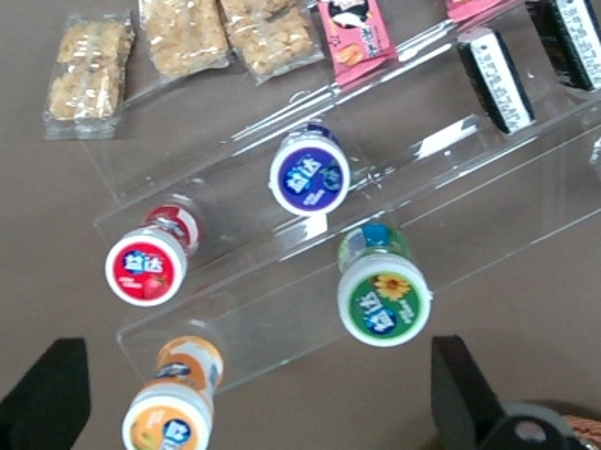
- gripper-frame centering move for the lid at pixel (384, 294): Right: 58 mm / down: 61 mm
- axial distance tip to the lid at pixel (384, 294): 187 mm
